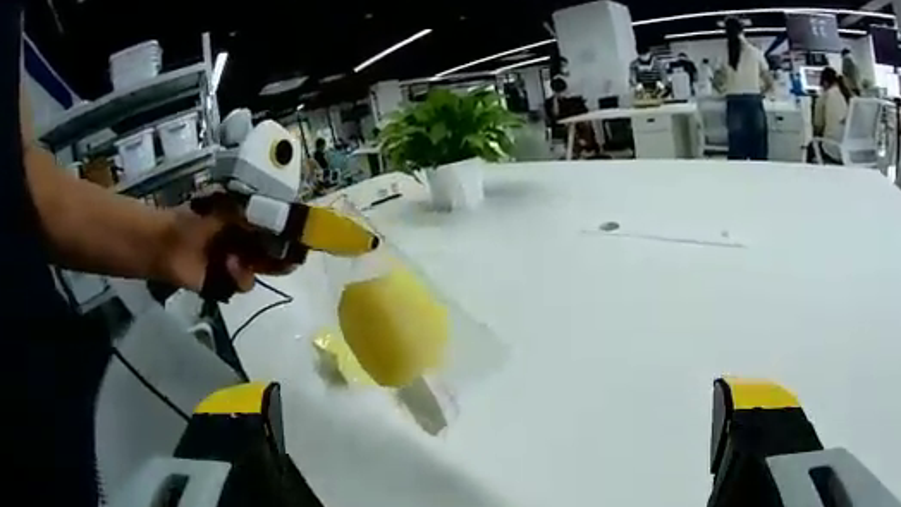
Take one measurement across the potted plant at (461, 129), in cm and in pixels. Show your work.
Actual span ≈ 27.6 cm
Edge pixels: (423, 173), (494, 93)
Apparent span = √((494 − 423)² + (173 − 93)²) = 107 px
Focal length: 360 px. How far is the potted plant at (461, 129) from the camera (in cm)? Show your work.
Distance = focal length × actual span / apparent span = 360 × 27.6 / 107 = 92.9 cm
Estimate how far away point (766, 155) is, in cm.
208.7
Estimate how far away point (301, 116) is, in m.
5.114
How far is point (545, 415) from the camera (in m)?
0.272
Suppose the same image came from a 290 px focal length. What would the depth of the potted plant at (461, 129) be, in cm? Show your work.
Distance = focal length × actual span / apparent span = 290 × 27.6 / 107 = 74.8 cm
